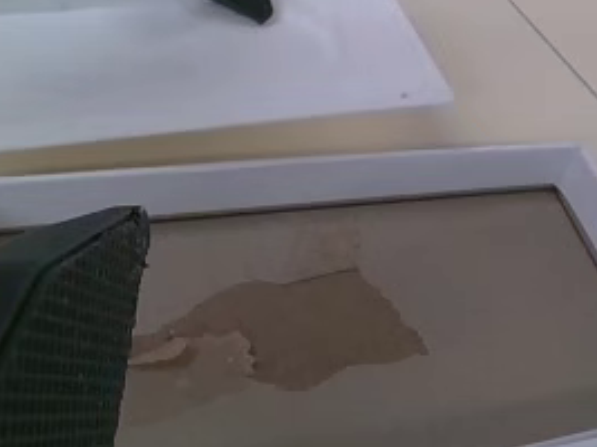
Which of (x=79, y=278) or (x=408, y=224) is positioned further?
(x=408, y=224)

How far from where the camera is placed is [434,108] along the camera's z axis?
278 mm

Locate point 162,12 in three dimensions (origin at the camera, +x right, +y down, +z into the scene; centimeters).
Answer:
(-4.2, -6.5, 27.2)

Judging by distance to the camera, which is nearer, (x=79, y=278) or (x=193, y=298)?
(x=79, y=278)

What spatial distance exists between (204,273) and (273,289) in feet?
0.06

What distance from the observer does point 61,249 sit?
82 mm

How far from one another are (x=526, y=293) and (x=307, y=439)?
2.99 inches

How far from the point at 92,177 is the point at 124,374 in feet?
0.43

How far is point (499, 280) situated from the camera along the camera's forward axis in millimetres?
239

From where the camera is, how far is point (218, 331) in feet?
0.70

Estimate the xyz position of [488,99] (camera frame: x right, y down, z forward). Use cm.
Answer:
(6.3, -4.1, 28.6)

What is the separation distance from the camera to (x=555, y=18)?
0.33 metres

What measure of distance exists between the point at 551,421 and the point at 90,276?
158 millimetres

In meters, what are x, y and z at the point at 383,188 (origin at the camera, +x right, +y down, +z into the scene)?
(0.024, -0.010, 0.248)

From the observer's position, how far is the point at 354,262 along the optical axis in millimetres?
233

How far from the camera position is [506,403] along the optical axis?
215 mm

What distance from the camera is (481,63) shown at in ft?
0.98

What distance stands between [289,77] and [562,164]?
8.7 cm

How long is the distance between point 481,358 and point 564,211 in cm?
6.2

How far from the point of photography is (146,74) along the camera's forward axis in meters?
0.25
